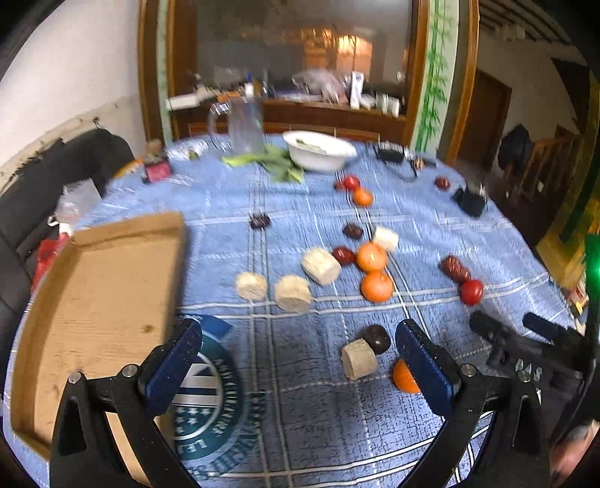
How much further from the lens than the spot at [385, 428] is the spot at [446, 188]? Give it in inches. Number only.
12.3
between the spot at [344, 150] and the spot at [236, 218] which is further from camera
spot at [344, 150]
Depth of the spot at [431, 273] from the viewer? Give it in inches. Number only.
10.1
